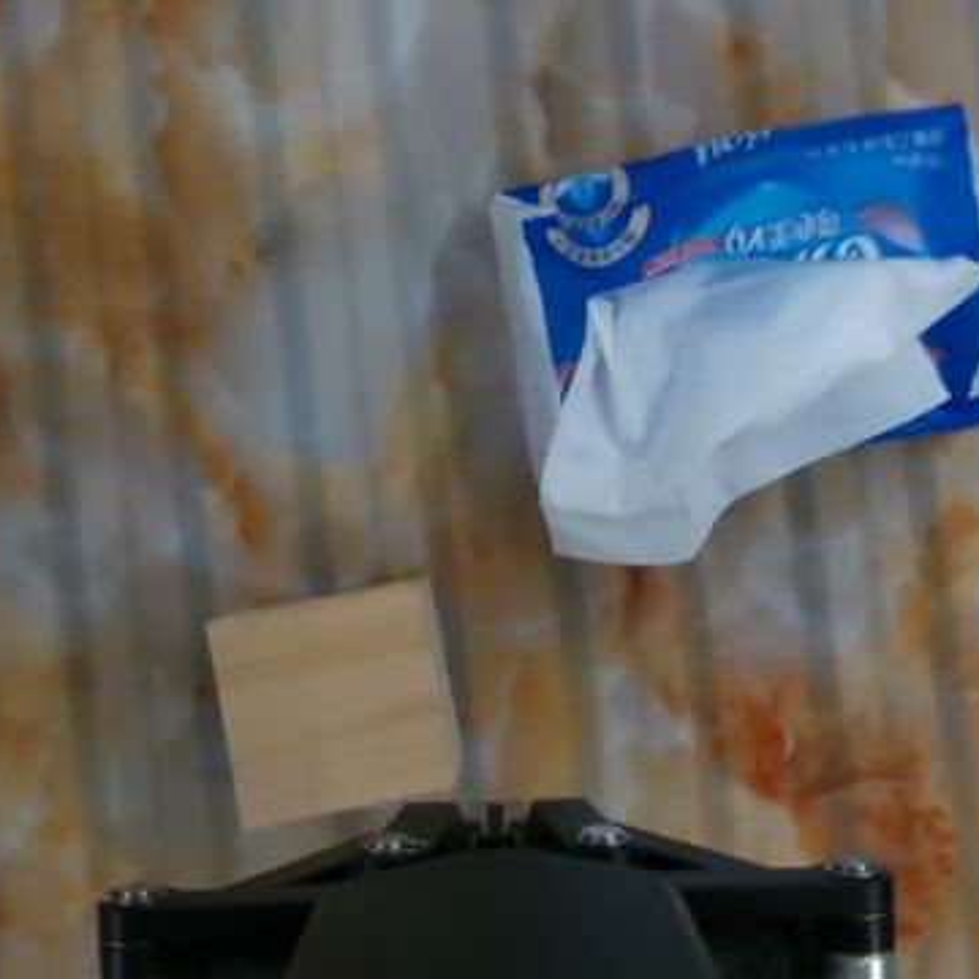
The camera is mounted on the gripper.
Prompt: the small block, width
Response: About 2.5 inches.

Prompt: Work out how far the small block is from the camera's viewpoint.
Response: About 13.5 inches.

